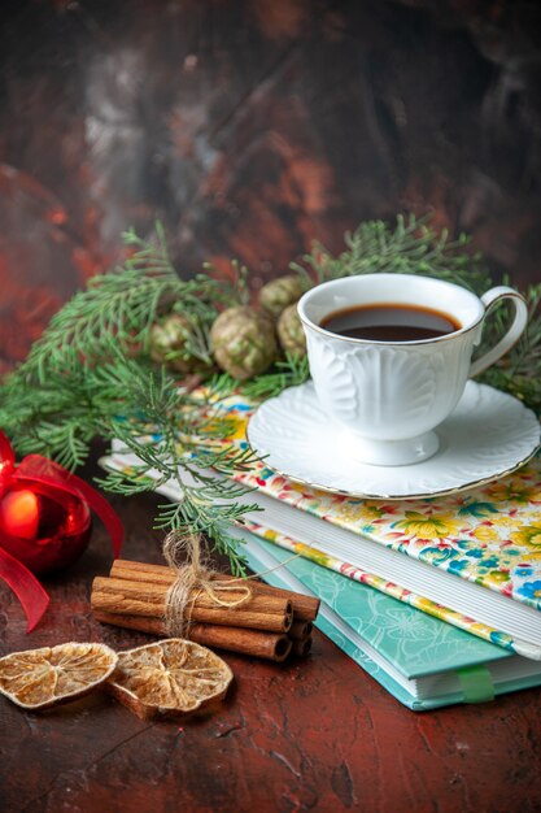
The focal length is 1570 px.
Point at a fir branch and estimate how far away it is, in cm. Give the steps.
Position in the image: (131, 309)
Edges: (20, 369), (235, 281)
Apparent size = sqrt((235 - 20)^2 + (369 - 281)^2) = 232 px
True size ≈ 12.2 cm
Distance from the camera = focal length * true size / apparent size = 1570 * 12.2 / 232 = 82.6 cm
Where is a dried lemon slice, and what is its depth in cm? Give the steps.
Position in the image: (169, 678)
Edges: (108, 682), (232, 674)
Apparent size = sqrt((232 - 108)^2 + (682 - 674)^2) = 124 px
True size ≈ 4.8 cm
Distance from the camera = focal length * true size / apparent size = 1570 * 4.8 / 124 = 60.8 cm
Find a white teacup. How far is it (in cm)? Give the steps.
Position in the image: (397, 370)
Edges: (327, 412), (506, 287)
Apparent size = sqrt((506 - 327)^2 + (412 - 287)^2) = 218 px
True size ≈ 9.4 cm
Distance from the camera = focal length * true size / apparent size = 1570 * 9.4 / 218 = 67.7 cm
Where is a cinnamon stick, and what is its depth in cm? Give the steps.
Position in the image: (168, 577)
Edges: (113, 566), (318, 605)
Apparent size = sqrt((318 - 113)^2 + (605 - 566)^2) = 209 px
True size ≈ 8.7 cm
Distance from the camera = focal length * true size / apparent size = 1570 * 8.7 / 209 = 65.4 cm
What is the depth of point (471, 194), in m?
0.915
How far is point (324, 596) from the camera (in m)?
0.643
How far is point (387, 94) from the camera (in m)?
0.909
